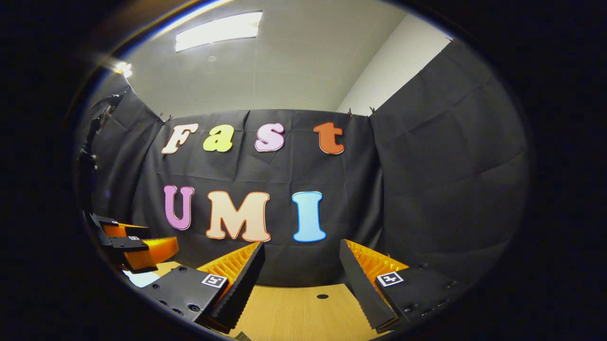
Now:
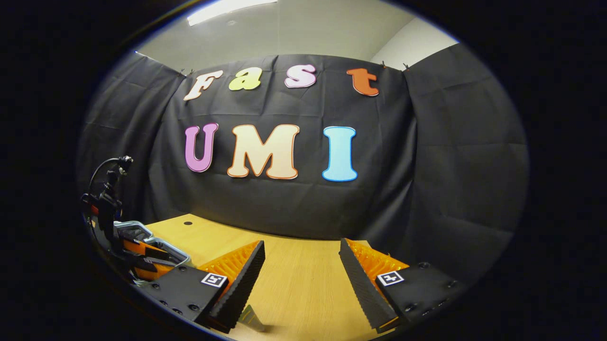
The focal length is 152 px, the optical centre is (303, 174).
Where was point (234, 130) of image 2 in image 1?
[209, 195]
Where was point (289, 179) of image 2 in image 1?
[264, 242]
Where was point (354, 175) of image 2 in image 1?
[323, 235]
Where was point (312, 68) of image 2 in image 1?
[280, 127]
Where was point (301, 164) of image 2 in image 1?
[273, 229]
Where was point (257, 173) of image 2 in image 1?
[233, 236]
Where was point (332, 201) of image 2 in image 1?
[305, 260]
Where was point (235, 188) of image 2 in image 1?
[215, 247]
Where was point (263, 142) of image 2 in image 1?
[237, 209]
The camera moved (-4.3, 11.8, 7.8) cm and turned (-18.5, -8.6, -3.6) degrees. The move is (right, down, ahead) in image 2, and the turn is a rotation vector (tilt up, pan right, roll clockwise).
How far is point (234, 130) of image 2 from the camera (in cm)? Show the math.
Same point in image 1: (209, 195)
Lens distortion: too large to triangulate
Depth ≈ 73.4 cm
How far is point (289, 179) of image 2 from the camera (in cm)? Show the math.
Same point in image 1: (264, 242)
Lens distortion: too large to triangulate
Depth ≈ 72.1 cm
